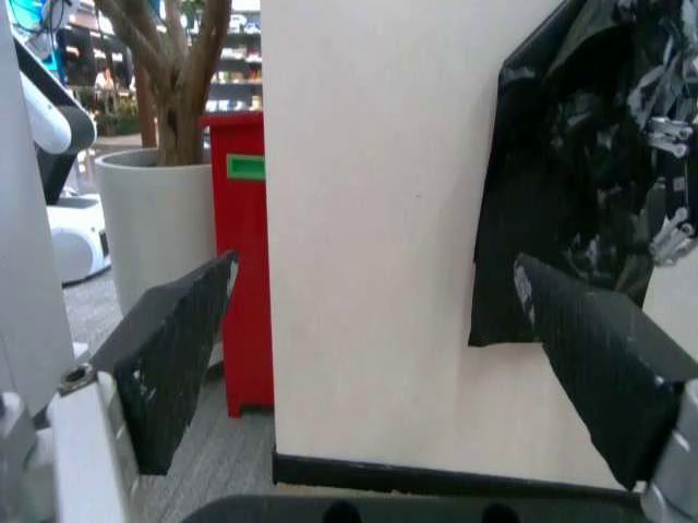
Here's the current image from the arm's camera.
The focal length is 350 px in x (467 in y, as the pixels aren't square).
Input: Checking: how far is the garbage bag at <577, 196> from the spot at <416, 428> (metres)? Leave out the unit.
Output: 0.439
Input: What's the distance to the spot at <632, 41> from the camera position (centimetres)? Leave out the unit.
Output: 45.2
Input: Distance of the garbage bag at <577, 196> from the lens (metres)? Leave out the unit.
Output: 0.542
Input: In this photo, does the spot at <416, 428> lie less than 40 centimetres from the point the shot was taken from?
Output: No
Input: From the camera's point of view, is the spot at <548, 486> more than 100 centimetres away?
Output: No
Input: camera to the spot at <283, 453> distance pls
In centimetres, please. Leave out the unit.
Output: 77.5
